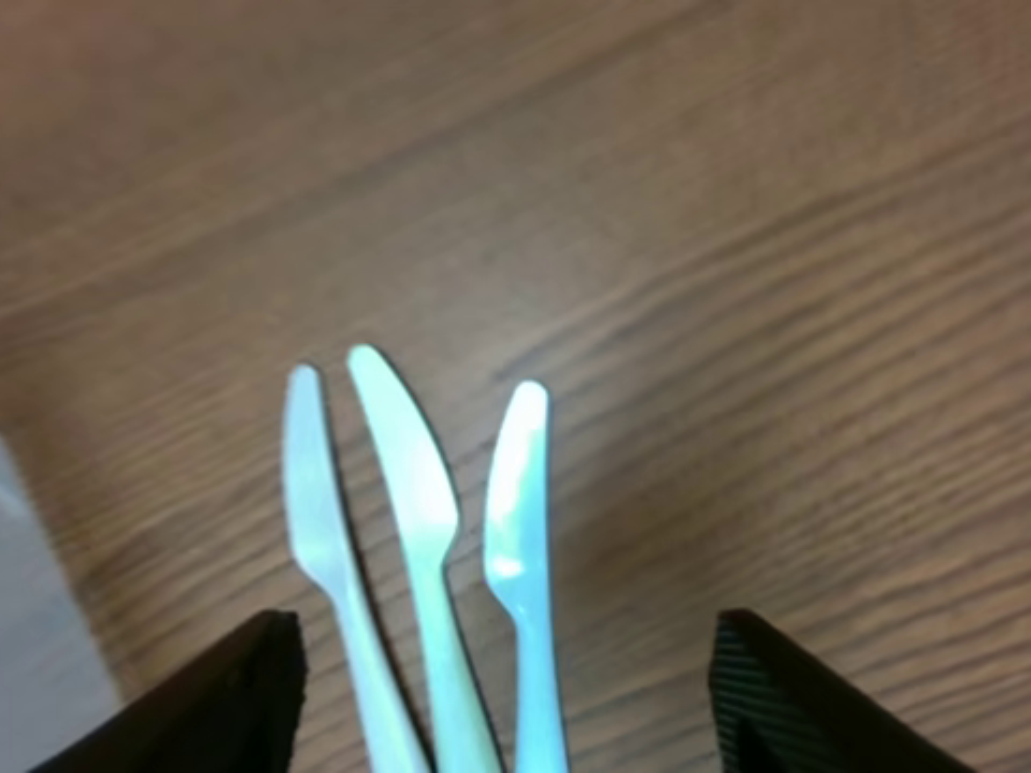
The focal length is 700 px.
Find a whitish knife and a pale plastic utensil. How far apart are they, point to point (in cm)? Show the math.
Whitish knife: pixel (514, 503), depth ≈ 24.1 cm
Pale plastic utensil: pixel (318, 535), depth ≈ 24.8 cm
Offset in the image plane ≈ 7.0 cm
Depth offset = 24.8 - 24.1 = 0.7 cm
Straight-line distance = sqrt(offset in the image plane^2 + depth offset^2) = sqrt(7.0^2 + 0.7^2) = 7.0 cm
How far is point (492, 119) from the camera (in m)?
0.255
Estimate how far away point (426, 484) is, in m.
0.244
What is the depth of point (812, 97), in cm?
24.3
